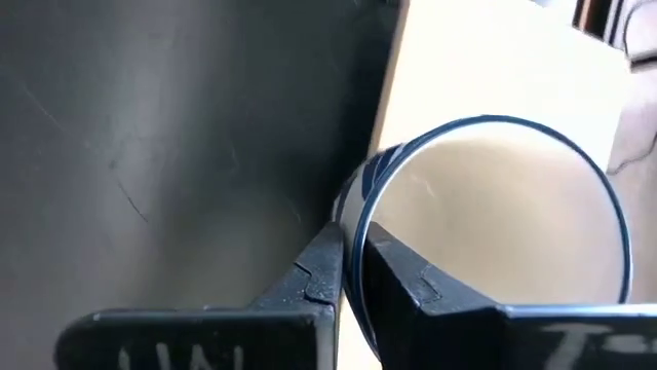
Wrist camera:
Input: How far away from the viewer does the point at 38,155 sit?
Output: 18.4 cm
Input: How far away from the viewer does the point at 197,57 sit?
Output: 20.5 cm
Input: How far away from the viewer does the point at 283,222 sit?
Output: 23.2 cm
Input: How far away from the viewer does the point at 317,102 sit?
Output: 23.2 cm
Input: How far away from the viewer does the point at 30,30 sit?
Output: 17.8 cm
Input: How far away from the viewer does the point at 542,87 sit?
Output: 23.8 cm
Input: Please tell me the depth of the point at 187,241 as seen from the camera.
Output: 21.3 cm
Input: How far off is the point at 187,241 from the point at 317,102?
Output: 12.6 cm
